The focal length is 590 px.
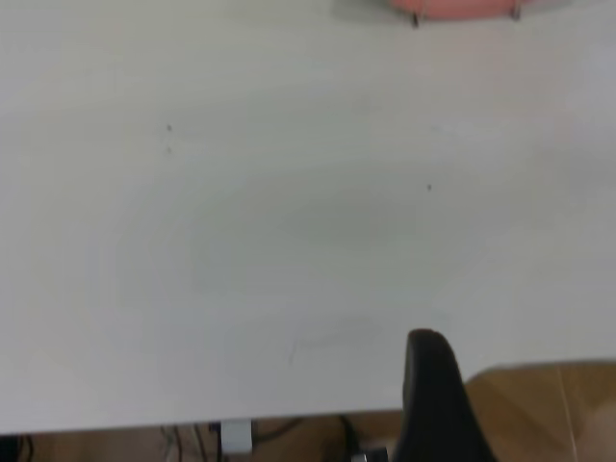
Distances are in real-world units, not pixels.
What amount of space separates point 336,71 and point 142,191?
0.18 m

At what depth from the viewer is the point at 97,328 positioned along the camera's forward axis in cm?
43.0

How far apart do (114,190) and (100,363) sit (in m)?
0.14

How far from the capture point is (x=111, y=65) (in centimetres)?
50.5

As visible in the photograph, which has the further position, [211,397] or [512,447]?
[512,447]

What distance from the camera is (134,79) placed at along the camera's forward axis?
0.50 meters

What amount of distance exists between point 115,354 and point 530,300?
29.8 cm

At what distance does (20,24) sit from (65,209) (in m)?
0.19

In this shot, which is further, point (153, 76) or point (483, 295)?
point (153, 76)

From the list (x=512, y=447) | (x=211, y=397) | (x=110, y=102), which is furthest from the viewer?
(x=512, y=447)

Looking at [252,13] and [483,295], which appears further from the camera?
[252,13]

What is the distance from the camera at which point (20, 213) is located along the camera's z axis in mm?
465

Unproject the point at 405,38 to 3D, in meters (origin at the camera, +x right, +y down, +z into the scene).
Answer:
(0.076, -0.168, 0.498)

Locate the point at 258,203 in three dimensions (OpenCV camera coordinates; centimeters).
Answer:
(-4.4, -2.7, 45.6)

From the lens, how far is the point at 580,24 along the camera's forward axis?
1.618ft

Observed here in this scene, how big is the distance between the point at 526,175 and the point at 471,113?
0.07 metres

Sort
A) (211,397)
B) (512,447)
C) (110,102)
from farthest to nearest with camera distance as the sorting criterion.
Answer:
(512,447) → (110,102) → (211,397)

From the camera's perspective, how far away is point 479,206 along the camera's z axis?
0.45 meters

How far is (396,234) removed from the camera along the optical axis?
1.449 ft

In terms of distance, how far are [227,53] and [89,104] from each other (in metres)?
0.12

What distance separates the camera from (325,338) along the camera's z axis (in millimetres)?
419

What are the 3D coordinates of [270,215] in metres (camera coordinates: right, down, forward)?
(-0.034, -0.018, 0.452)

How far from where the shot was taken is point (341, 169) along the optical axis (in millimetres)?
462
